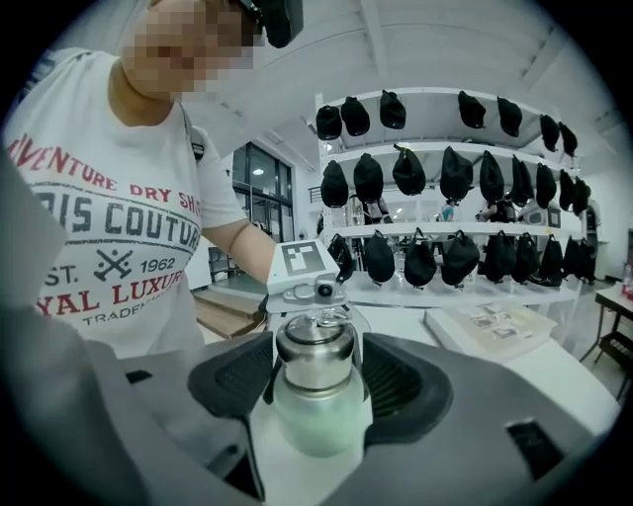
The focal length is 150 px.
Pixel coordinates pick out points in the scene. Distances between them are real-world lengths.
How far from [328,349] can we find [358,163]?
795 mm

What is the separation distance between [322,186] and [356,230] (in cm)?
29.6

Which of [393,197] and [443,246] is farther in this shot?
[393,197]

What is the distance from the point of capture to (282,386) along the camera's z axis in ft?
0.279

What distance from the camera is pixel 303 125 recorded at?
12.571ft

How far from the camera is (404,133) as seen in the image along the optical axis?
94.7 cm

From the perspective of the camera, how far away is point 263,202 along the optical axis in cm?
502.6

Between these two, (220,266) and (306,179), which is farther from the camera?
(306,179)

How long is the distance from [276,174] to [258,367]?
22.319ft

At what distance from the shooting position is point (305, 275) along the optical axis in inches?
6.98

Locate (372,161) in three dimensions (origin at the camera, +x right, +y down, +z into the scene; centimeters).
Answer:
(26.1, -45.9, 60.6)

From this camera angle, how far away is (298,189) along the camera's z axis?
640.6 centimetres

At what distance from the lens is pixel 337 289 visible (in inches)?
6.99

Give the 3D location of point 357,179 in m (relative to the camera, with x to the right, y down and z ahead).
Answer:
(0.197, -0.387, 0.660)

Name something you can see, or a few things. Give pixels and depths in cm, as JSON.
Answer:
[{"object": "lid", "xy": [315, 357], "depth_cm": 7.6}]

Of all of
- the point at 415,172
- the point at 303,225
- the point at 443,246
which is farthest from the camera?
the point at 303,225

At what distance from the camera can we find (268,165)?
518.2 centimetres

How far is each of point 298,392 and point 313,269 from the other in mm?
130
